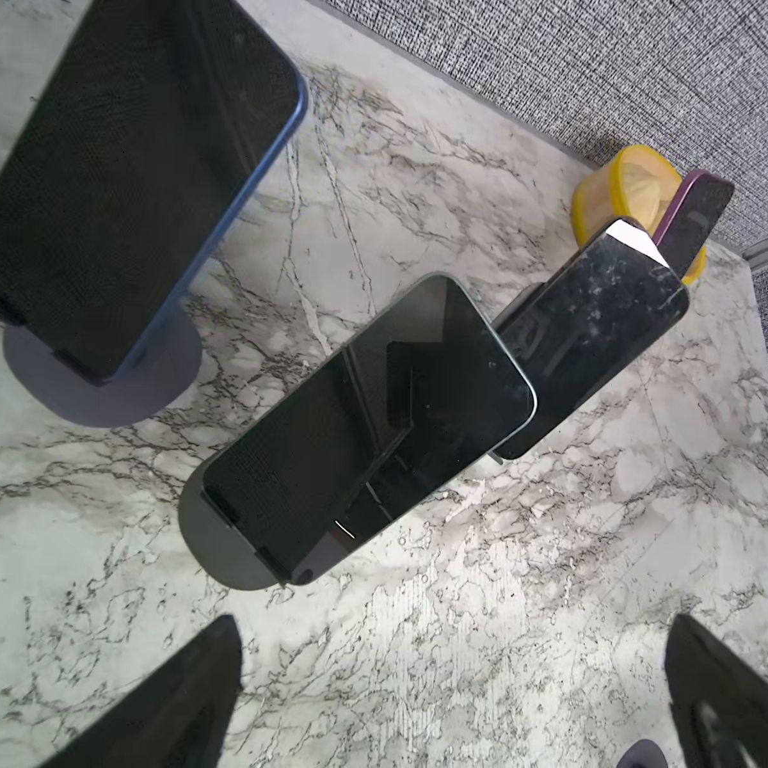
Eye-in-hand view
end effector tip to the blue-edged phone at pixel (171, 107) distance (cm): 18.2
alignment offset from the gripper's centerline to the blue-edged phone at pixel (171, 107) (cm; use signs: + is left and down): 9.7, -10.3
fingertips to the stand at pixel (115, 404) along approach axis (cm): 14.2
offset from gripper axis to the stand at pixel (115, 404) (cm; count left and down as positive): 17.9, 2.3
